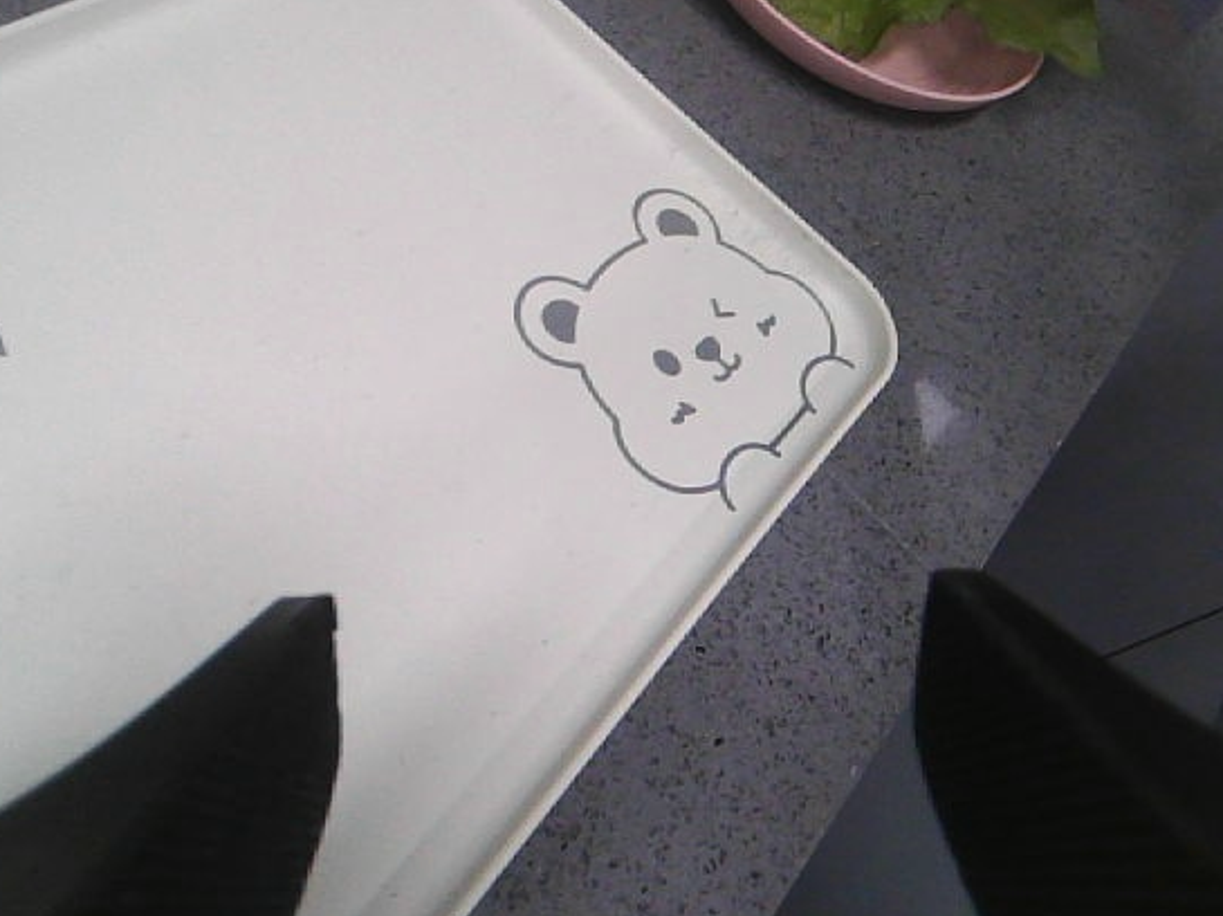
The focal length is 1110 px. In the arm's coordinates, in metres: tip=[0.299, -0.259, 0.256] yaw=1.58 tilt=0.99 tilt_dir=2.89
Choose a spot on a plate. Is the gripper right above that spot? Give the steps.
Plate: pixel (925, 66)
Going straight down, the gripper lands at: (326, 875)
Offset right in the image ≈ 0.220 m
Offset up in the image ≈ 0.352 m
Image right, in the arm's axes = (cos(yaw), sin(yaw)) = (cos(1.58), sin(1.58)) = (-0.009, 1.000)
Image up, in the arm's axes = (-sin(yaw), cos(yaw)) = (-1.000, -0.009)
Move = offset right × image right + offset up × image up = 0.220 × (-0.009, 1.000) + 0.352 × (-1.000, -0.009) = (-0.354, 0.217) m
Goal = tip + move = (0.299, -0.259) + (-0.354, 0.217) = (-0.055, -0.042) m
Distance to move = √((-0.354)² + 0.217²) = 0.415 m
Lined up (within 0.02 m)? 0.415 ≥ 0.02, so no
